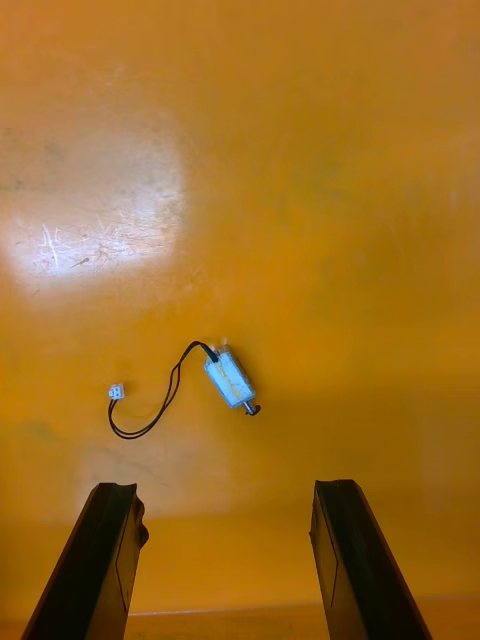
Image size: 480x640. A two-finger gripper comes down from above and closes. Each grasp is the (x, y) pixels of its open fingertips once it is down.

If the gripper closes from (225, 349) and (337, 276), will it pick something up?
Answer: No

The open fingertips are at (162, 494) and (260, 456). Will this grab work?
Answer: No

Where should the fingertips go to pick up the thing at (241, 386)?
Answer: [[199, 400], [268, 352]]

